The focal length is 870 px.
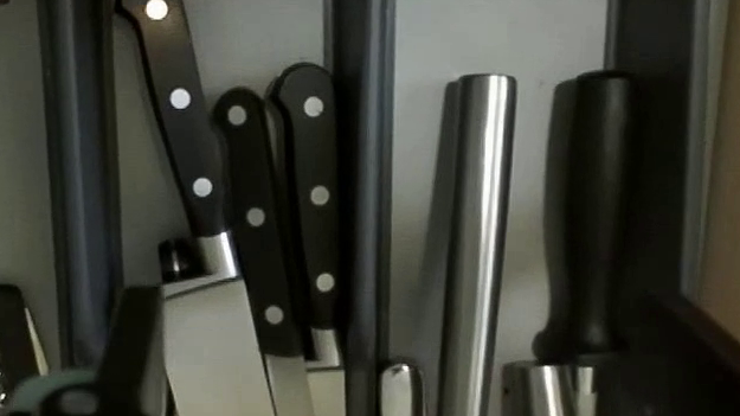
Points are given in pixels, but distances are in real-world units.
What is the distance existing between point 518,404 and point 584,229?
0.08 meters

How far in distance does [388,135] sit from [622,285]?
0.348ft

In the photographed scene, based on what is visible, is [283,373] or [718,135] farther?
[718,135]

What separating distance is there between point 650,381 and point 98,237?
0.22 m

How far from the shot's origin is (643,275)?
34.6 centimetres

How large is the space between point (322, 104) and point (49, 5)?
0.11 m

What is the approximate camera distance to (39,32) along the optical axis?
1.031 feet

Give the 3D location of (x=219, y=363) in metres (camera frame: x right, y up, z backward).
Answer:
(-0.059, -0.061, -0.335)

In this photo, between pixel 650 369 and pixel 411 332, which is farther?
pixel 411 332

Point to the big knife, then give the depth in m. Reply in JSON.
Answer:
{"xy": [218, 336], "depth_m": 0.332}

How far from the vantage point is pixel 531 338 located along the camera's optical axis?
37.1cm

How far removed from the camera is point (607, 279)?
0.35m

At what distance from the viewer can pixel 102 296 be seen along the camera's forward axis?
0.32m

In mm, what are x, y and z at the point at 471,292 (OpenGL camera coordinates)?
(37, -31, -333)

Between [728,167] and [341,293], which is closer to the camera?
[341,293]

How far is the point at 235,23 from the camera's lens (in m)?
0.33

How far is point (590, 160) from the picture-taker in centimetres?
34.1

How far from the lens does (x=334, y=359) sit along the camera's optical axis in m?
0.34
